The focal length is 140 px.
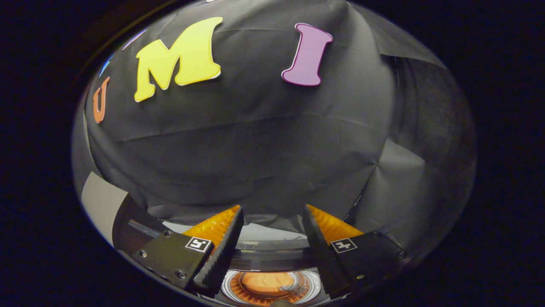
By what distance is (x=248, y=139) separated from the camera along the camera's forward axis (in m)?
0.463

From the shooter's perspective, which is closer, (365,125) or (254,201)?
(365,125)

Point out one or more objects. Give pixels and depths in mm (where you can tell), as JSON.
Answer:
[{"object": "orange garment", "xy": [266, 282]}, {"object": "washing machine", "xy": [315, 288]}, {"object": "pale panel", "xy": [100, 202]}, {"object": "black cloth wall", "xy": [256, 140], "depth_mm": 474}]

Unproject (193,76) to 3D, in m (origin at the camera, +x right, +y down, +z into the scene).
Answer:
(-0.234, -0.257, 0.267)

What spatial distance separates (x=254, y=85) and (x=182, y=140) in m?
0.325

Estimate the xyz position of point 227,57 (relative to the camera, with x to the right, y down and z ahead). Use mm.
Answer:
(-136, -309, 261)

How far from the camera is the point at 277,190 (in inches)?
26.21

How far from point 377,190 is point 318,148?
0.327 metres

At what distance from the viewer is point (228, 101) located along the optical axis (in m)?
0.362

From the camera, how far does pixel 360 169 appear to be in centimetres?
47.4

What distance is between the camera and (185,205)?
26.24 inches

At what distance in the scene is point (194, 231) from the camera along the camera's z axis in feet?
0.261

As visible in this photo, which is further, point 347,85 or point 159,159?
point 159,159

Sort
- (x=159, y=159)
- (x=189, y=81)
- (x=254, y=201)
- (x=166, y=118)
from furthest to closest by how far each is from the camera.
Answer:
1. (x=254, y=201)
2. (x=159, y=159)
3. (x=166, y=118)
4. (x=189, y=81)

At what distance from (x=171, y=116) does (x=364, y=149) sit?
687 mm

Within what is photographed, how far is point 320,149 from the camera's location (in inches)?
20.19

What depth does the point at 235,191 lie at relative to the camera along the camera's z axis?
0.635 metres

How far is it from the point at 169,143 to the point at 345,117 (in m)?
0.643
